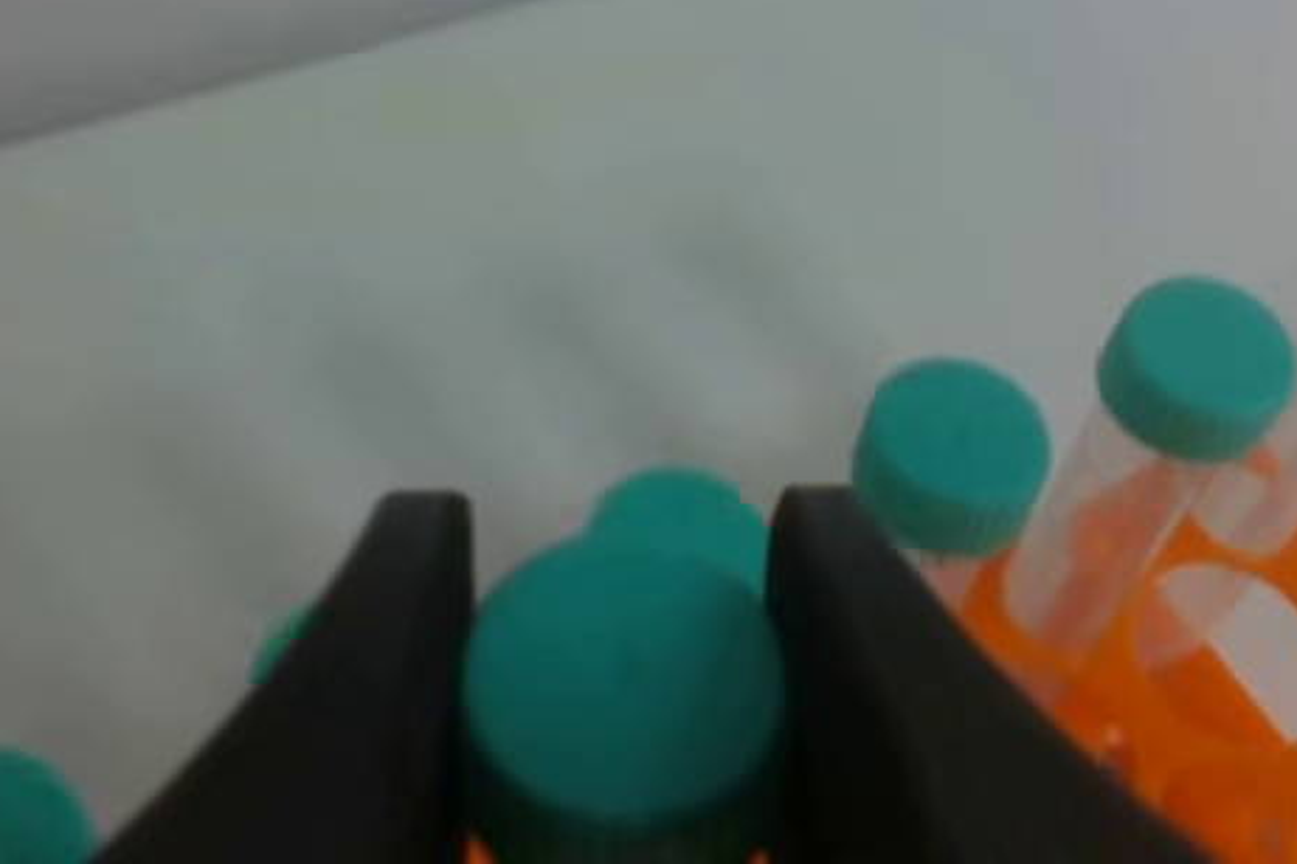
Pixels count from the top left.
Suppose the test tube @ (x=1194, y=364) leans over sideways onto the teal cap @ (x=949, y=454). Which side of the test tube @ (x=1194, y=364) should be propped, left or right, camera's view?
left
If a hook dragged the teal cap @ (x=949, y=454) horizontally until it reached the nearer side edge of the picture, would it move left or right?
right
